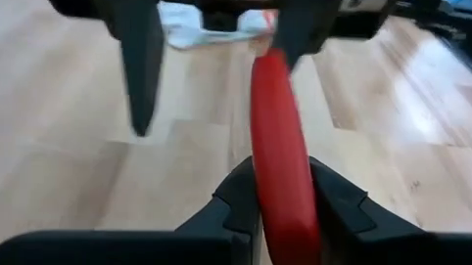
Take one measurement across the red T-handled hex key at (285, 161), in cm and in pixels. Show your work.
Actual size: about 1.4 cm
Opposite edges: (254, 167), (307, 158)
Size in pixels = sqrt((307 - 254)^2 + (167 - 158)^2) = 54 px
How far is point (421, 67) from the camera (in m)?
0.386
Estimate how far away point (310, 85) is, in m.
0.311
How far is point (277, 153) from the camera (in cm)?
8.0
